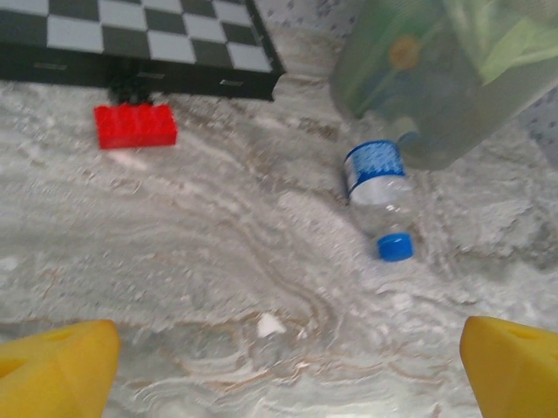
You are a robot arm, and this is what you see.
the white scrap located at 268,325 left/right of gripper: Left
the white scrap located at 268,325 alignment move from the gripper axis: Left: 0.01 m, down: 0.12 m
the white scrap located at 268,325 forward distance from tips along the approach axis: 0.13 m
